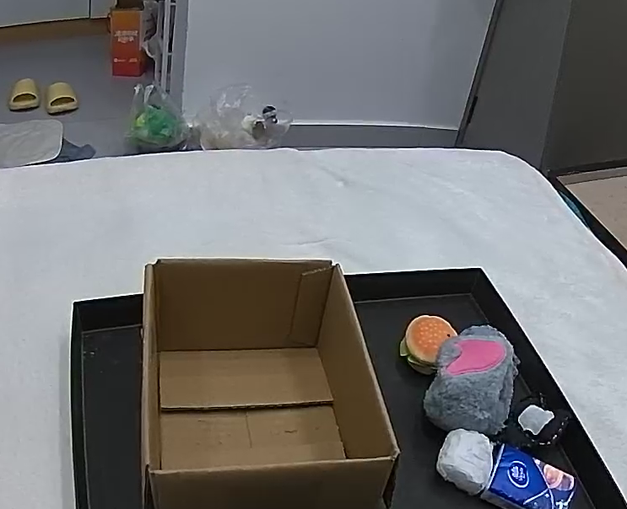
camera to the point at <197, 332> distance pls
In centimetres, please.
Approximately 53.3 cm

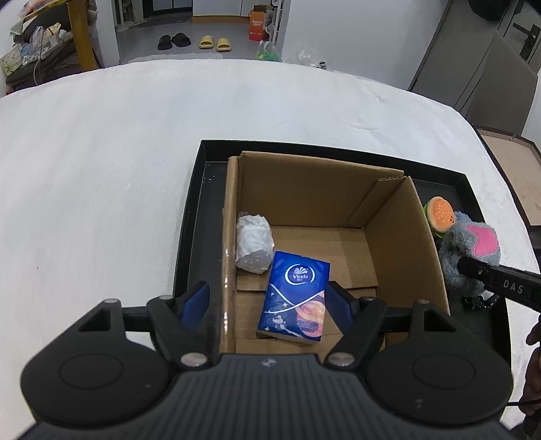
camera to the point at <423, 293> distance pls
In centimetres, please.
Approximately 17.5 cm

